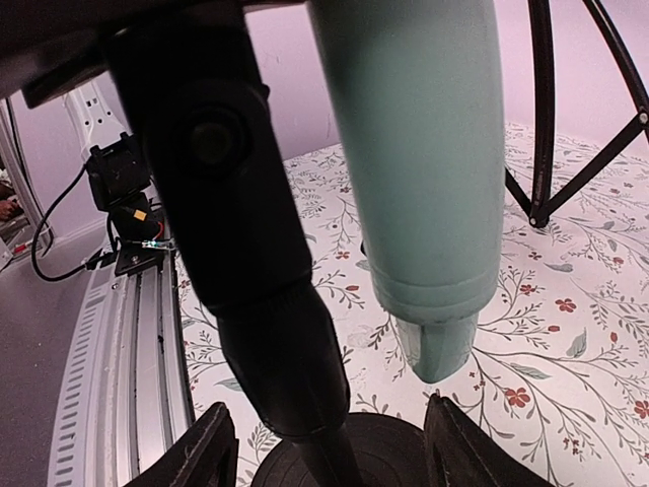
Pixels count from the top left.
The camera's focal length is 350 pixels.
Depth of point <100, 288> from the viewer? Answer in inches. Roughly 14.7 inches
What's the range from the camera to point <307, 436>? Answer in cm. Roughly 6.9 centimeters
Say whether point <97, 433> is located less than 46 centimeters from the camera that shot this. Yes
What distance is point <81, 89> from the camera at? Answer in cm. Roughly 33.8 centimeters
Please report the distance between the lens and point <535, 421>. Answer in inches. Roughly 6.1 inches
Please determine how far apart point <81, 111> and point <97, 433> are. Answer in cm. Roughly 37.5 centimeters
